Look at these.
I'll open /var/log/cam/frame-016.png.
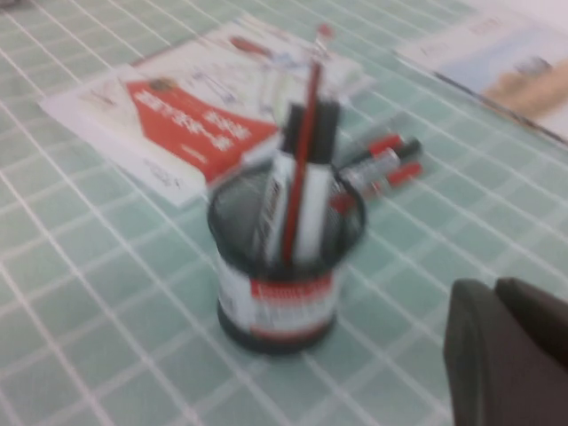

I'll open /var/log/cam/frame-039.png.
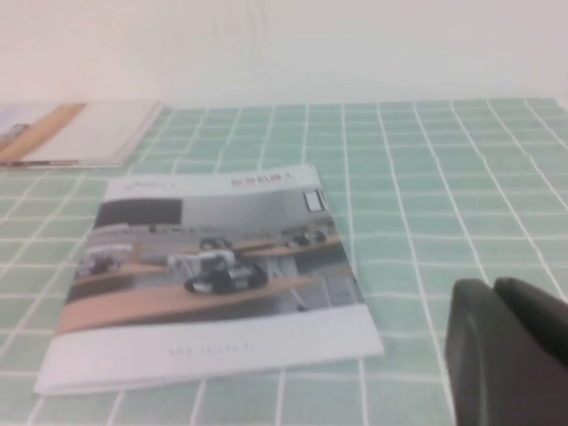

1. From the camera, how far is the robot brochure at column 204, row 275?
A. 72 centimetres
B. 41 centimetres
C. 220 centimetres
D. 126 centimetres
B
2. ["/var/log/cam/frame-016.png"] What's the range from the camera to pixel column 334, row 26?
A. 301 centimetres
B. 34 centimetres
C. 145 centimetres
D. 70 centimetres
D
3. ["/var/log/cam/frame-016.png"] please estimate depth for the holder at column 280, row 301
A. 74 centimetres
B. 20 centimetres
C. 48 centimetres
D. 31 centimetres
D
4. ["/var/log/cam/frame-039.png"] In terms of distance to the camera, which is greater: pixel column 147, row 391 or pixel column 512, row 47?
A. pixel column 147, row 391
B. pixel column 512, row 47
B
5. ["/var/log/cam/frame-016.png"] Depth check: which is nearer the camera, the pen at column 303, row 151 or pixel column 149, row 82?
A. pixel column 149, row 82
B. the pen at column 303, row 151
B
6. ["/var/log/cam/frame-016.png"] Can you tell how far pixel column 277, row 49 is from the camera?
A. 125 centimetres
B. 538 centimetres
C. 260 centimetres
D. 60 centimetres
D
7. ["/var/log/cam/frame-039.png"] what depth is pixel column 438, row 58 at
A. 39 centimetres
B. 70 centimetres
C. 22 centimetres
B
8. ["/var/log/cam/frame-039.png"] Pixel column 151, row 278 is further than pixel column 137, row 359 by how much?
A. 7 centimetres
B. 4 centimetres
A
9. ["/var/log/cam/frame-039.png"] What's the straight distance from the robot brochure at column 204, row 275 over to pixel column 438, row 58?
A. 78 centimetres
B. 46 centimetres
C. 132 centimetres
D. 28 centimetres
B
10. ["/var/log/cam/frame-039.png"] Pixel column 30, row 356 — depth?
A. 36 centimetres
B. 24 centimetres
A
